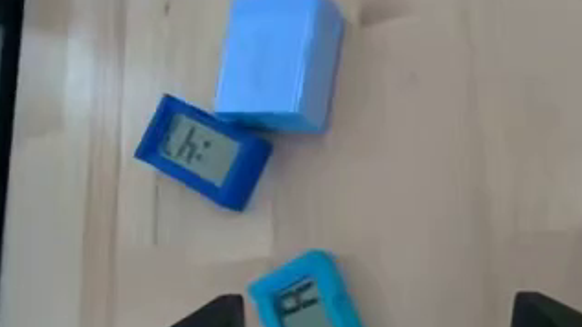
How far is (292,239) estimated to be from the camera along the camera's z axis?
256 millimetres

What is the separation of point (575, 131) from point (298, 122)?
108mm

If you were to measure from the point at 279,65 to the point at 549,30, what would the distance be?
0.106 metres

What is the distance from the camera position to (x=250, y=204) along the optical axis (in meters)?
0.271

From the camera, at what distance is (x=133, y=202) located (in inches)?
12.11

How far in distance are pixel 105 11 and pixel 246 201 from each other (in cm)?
15.9

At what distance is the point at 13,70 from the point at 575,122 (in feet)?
1.091

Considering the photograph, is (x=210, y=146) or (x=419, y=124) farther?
(x=210, y=146)

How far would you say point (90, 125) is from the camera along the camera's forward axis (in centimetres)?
33.8

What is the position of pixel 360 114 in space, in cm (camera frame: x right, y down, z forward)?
(3.0, -2.0, 25.6)

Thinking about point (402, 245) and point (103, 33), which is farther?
point (103, 33)

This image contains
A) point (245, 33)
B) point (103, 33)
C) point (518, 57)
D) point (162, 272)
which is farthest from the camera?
point (103, 33)

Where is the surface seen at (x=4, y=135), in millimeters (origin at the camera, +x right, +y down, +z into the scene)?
(-173, -16, 376)

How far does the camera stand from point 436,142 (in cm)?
23.6

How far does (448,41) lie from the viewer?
0.805ft

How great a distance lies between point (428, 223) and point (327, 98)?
71 millimetres

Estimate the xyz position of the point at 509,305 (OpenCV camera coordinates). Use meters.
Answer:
(0.078, 0.051, 0.205)

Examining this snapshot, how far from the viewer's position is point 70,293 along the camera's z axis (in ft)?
1.025

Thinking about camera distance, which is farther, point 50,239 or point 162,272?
point 50,239

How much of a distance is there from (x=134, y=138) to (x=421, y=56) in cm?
15.5

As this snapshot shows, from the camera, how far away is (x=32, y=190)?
349mm

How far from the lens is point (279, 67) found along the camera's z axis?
9.87 inches

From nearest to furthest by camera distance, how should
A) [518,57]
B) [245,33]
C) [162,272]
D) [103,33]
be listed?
[518,57] → [245,33] → [162,272] → [103,33]
